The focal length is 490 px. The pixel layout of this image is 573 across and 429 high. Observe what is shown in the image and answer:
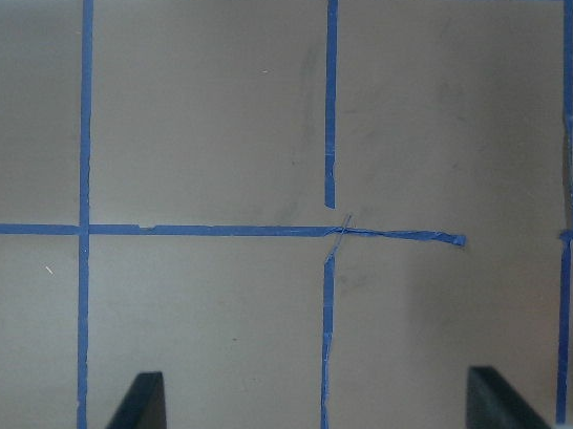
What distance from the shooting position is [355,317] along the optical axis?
49.2cm

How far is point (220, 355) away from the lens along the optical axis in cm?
49.0

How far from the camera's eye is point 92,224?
18.92 inches

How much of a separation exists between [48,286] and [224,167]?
8.33 inches

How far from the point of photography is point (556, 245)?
1.622 ft

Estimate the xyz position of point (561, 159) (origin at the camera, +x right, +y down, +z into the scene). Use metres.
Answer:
(0.275, -0.055, 0.491)

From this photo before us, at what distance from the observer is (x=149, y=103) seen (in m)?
0.477

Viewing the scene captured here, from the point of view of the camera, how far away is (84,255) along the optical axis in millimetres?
482

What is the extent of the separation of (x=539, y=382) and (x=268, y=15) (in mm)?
458

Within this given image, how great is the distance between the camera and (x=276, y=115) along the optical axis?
0.482 m

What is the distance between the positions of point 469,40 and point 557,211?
192mm

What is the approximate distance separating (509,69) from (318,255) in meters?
0.265

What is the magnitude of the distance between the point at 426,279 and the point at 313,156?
0.167 m

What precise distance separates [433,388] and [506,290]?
0.123 meters

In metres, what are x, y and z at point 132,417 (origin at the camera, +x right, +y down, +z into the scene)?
(-0.037, 0.049, 0.118)

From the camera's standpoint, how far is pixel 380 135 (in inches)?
19.11

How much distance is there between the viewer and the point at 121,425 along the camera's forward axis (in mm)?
115

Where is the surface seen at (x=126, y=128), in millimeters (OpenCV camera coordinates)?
(-158, -85, 478)
